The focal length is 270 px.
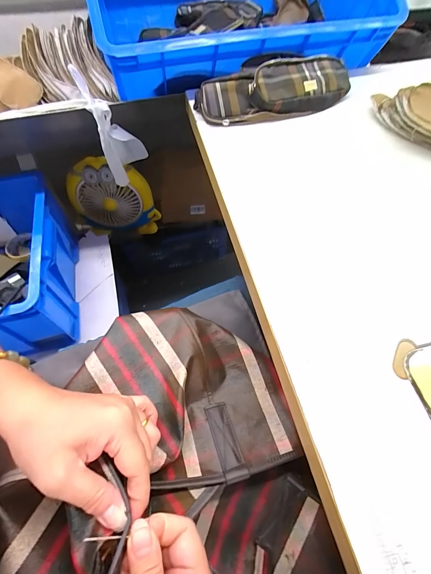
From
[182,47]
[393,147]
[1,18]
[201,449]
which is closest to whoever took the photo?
[201,449]

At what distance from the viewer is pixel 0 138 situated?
48.4cm

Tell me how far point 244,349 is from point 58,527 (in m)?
0.243

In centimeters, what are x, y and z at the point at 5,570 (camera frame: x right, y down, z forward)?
(-15.0, 20.3, 19.7)

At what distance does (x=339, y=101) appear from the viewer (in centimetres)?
46.9

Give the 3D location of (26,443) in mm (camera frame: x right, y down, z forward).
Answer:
(-134, 111, 195)

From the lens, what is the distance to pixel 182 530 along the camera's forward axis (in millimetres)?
207

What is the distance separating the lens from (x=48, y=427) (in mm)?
202

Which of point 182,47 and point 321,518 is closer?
point 321,518

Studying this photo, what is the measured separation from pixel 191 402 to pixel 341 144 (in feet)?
1.640

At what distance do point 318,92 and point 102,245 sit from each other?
0.612 metres

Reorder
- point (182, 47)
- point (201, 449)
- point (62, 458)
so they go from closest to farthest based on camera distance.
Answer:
point (62, 458), point (201, 449), point (182, 47)

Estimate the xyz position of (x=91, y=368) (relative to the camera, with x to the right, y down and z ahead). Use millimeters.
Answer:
(-142, 93, 313)

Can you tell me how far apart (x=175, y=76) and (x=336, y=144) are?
31.0cm

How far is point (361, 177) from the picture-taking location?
53.0 centimetres

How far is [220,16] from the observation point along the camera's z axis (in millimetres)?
561

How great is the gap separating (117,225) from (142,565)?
83.5 cm

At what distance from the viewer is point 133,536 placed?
0.193 m

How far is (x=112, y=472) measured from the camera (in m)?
0.219

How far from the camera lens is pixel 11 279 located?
2.095 feet

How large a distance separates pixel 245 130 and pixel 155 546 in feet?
1.719

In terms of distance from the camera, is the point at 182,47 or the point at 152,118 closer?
the point at 182,47

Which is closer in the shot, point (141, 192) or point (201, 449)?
point (201, 449)
